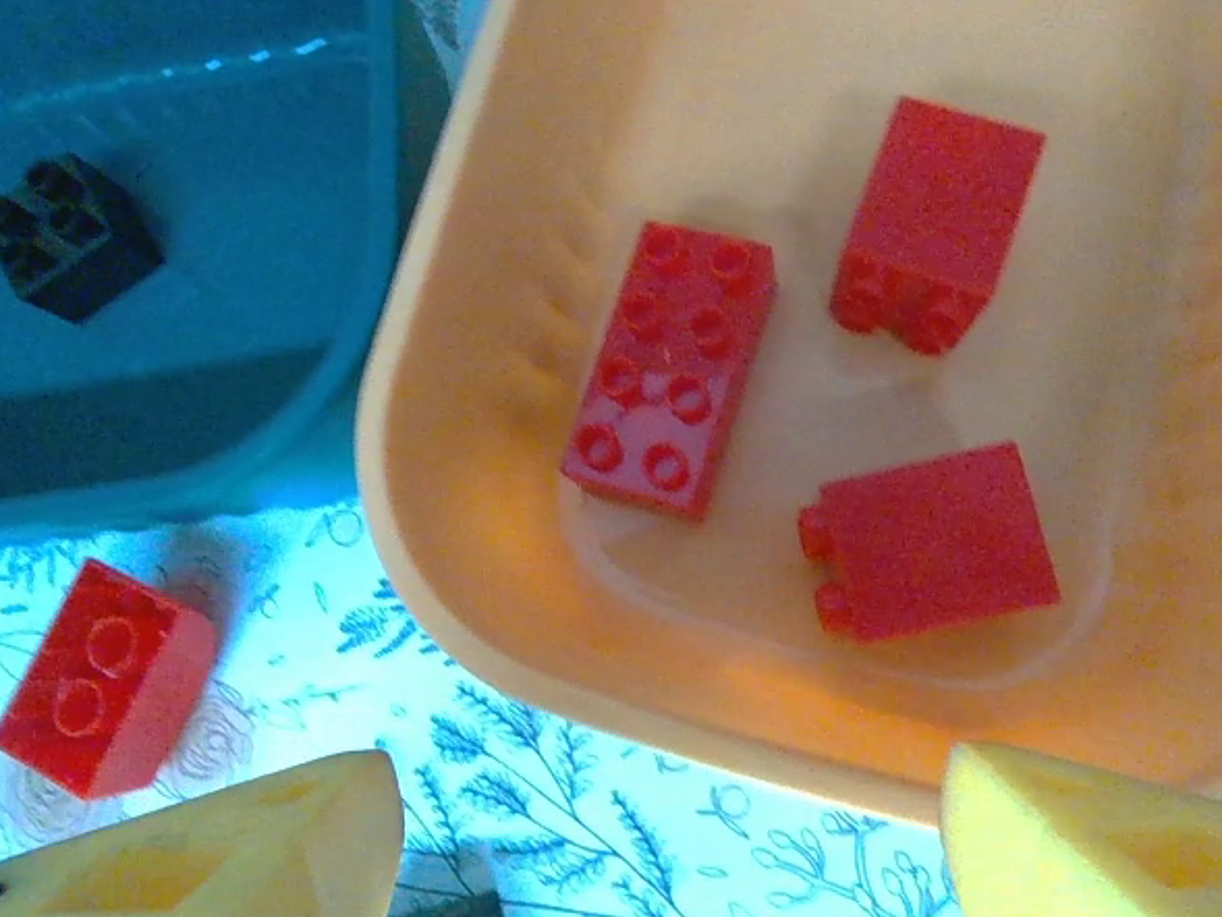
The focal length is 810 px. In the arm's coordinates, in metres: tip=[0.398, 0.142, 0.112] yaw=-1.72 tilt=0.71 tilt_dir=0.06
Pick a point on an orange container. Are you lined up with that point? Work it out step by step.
Orange container: pixel (469, 546)
Where the gripper would land if lowered straight down: (704, 765)
Gap right in the picture ≈ -0.046 m
Gap up in the picture ≈ 0.039 m
Picture right, in the arm's axes = (cos(yaw), sin(yaw)) = (cos(-1.72), sin(-1.72)) = (-0.149, -0.989)
Picture up, in the arm's axes = (-sin(yaw), cos(yaw)) = (0.989, -0.149)
Move = gap right × picture right + gap up × picture up = -0.046 × (-0.149, -0.989) + 0.039 × (0.989, -0.149) = (0.045, 0.040) m
New position = tip + move = (0.398, 0.142) + (0.045, 0.040) = (0.443, 0.182) m
Distance to move = √(0.045² + 0.040²) = 0.060 m
Lined up (within 0.02 m)? 0.060 ≥ 0.02, so no
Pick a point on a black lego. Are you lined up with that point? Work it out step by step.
Black lego: pixel (71, 233)
Where the gripper would land if lowered straight down: (704, 765)
Gap right in the picture ≈ -0.169 m
Gap up in the picture ≈ 0.131 m
Picture right, in the arm's axes = (cos(yaw), sin(yaw)) = (cos(-1.72), sin(-1.72)) = (-0.149, -0.989)
Picture up, in the arm's axes = (-sin(yaw), cos(yaw)) = (0.989, -0.149)
Move = gap right × picture right + gap up × picture up = -0.169 × (-0.149, -0.989) + 0.131 × (0.989, -0.149) = (0.155, 0.148) m
New position = tip + move = (0.398, 0.142) + (0.155, 0.148) = (0.553, 0.290) m
Distance to move = √(0.155² + 0.148²) = 0.214 m
Lined up (within 0.02 m)? 0.214 ≥ 0.02, so no
